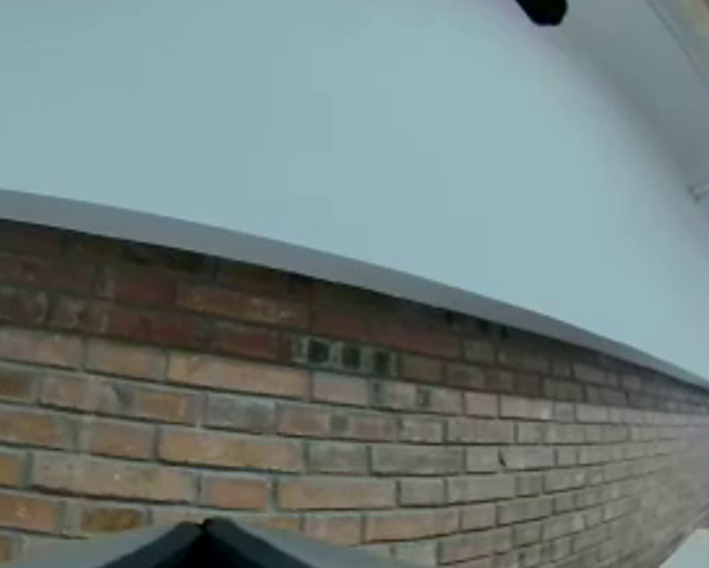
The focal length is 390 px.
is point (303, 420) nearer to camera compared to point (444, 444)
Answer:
Yes.
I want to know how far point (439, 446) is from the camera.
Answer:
Depth: 76.6 cm.
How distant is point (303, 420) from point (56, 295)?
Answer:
About 43.7 cm.
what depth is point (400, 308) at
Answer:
Around 81.1 cm.
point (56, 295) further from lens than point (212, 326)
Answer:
No.
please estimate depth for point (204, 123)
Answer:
I'd estimate 51.2 cm.
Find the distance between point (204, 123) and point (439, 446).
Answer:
Looks like 70.7 cm.
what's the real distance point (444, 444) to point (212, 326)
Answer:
About 51.5 cm.
